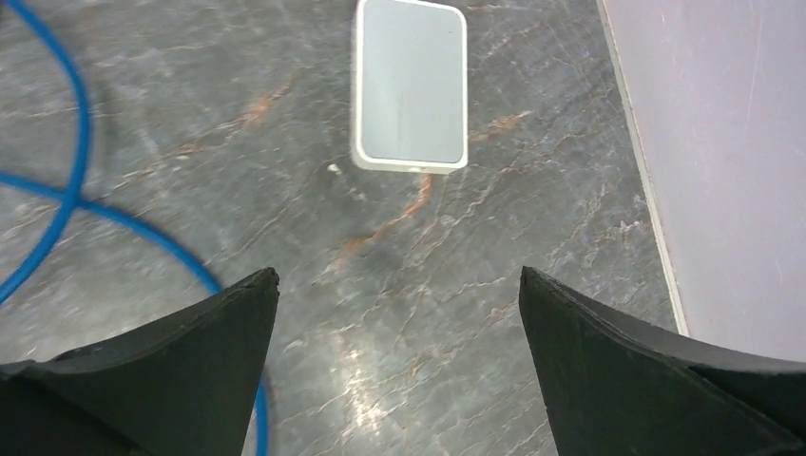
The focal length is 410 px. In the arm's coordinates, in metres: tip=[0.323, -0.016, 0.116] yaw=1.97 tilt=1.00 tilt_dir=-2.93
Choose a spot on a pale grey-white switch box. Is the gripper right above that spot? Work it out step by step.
Pale grey-white switch box: at (410, 40)
Going straight down, the gripper lands at: (351, 272)
Gap right in the image ≈ 0.031 m
Gap up in the image ≈ 0.140 m
Image right, in the arm's axes = (cos(yaw), sin(yaw)) = (cos(1.97), sin(1.97)) = (-0.389, 0.921)
Image up, in the arm's axes = (-sin(yaw), cos(yaw)) = (-0.921, -0.389)
Move = gap right × image right + gap up × image up = 0.031 × (-0.389, 0.921) + 0.140 × (-0.921, -0.389) = (-0.141, -0.026) m
New position = tip + move = (0.323, -0.016) + (-0.141, -0.026) = (0.182, -0.042) m
Distance to move = √((-0.141)² + (-0.026)²) = 0.143 m
Lined up (within 0.02 m)? 0.143 ≥ 0.02, so no
